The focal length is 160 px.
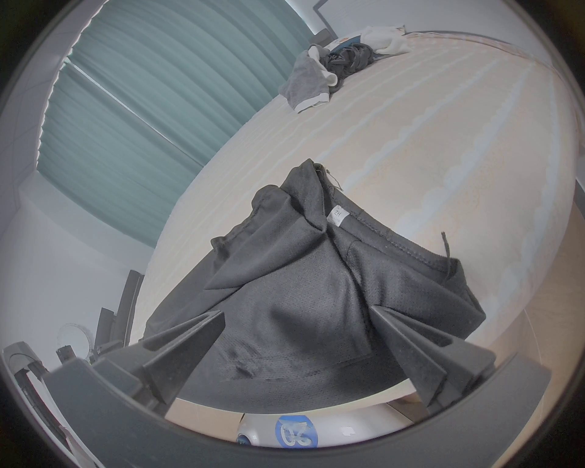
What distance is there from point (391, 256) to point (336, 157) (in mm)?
144

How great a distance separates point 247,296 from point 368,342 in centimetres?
10.9

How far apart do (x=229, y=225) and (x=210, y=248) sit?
0.061m

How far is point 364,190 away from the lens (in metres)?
0.137

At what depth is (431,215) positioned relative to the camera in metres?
0.089

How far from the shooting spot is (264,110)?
79.6 centimetres

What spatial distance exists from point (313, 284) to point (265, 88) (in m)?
1.721

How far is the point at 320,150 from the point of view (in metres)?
0.213

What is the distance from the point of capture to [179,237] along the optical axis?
1.645 ft

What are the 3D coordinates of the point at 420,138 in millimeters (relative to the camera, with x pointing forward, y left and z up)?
(120, -133, 98)

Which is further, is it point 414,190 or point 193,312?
point 193,312

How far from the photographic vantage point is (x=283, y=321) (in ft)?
0.353

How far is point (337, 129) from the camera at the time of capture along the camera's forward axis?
21.7cm

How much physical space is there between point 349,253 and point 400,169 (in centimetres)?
9.5

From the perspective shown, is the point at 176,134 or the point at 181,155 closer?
the point at 176,134

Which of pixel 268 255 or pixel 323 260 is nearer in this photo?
pixel 323 260

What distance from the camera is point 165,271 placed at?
44.0cm

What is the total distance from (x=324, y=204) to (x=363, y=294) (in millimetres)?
93

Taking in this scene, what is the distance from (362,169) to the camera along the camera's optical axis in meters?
0.150

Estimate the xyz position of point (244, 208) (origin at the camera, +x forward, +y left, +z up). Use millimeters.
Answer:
(267, 82, 44)

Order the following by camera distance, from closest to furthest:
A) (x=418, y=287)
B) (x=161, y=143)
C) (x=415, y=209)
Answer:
(x=418, y=287) < (x=415, y=209) < (x=161, y=143)

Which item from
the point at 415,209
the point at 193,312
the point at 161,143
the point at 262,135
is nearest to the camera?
the point at 415,209

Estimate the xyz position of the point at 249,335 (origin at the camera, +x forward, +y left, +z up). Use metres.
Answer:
(0.118, 0.036, -0.087)
